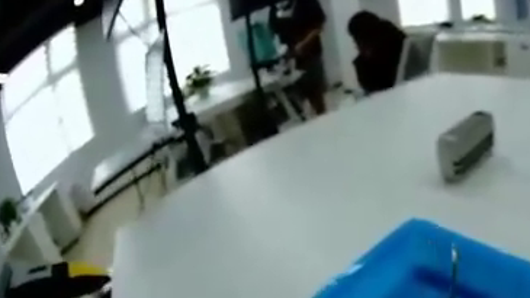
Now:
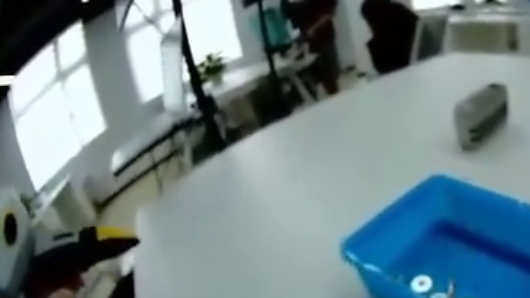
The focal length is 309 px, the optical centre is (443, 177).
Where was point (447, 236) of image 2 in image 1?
[427, 283]
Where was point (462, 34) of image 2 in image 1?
[449, 52]
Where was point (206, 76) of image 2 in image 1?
[193, 89]
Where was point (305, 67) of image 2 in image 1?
[291, 83]
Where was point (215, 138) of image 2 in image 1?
[197, 158]
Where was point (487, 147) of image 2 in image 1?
[471, 179]
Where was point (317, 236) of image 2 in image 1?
[293, 276]
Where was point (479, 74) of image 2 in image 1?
[465, 100]
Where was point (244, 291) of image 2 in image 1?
out of view
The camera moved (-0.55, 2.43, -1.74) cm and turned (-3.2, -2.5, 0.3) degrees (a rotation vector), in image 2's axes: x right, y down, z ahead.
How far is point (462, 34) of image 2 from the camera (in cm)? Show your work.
Same point in image 1: (449, 52)
Lens distortion: too large to triangulate
Depth by eye ≈ 323.2 cm
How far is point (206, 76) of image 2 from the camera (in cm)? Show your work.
Same point in image 1: (193, 89)
Lens distortion: too large to triangulate
Depth by eye ≈ 215.2 cm
